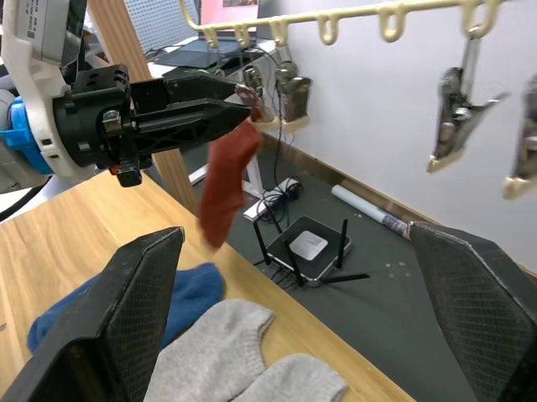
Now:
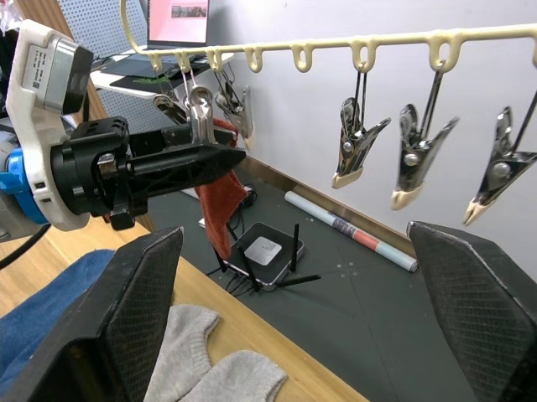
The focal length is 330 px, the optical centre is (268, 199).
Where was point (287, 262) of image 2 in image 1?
[333, 258]
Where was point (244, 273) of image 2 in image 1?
[289, 267]
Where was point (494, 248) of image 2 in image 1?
on the gripper
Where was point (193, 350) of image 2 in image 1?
[246, 348]
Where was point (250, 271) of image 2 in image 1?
[295, 266]
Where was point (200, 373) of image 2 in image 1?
[253, 374]
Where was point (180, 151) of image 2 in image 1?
moved
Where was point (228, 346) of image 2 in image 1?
[283, 347]
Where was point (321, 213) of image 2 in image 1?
[370, 209]
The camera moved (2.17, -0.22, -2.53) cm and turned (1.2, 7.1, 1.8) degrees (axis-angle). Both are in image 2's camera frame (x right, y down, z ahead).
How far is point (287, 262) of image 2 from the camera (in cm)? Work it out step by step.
Match in image 1: (333, 258)
Lens distortion: small
Corrected for the turn = (333, 258) rotated by (-1.2, -7.1, -1.8) degrees = (293, 263)
Shift in x = 293 - 287 = 6 px, too small to triangulate
Depth by eye ≈ 110.0 cm
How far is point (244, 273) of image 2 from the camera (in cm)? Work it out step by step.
Match in image 1: (289, 267)
Lens distortion: small
Corrected for the turn = (289, 267) rotated by (-1.2, -7.1, -1.8) degrees = (250, 274)
Shift in x = 250 - 244 = 6 px, too small to triangulate
Depth by eye ≈ 109.1 cm
